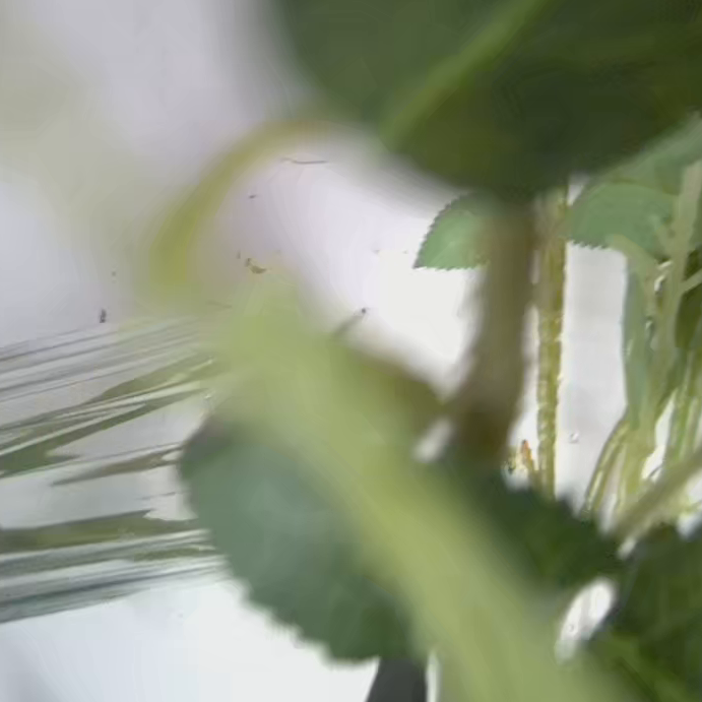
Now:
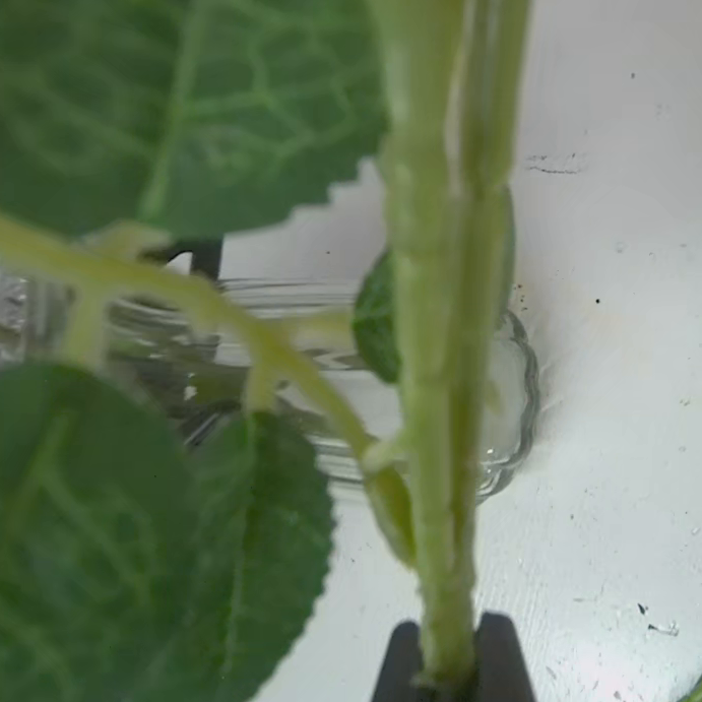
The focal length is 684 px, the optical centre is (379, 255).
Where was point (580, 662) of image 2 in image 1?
out of view
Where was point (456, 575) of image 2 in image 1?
moved
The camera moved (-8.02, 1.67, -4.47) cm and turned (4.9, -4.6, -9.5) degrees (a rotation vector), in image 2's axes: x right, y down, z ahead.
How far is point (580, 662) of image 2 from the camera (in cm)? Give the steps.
In image 1: out of view, so can't triangulate
Depth by eye ≈ 26.8 cm
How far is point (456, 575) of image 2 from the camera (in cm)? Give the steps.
In image 1: it moved, so can't triangulate
Depth by eye ≈ 7.6 cm
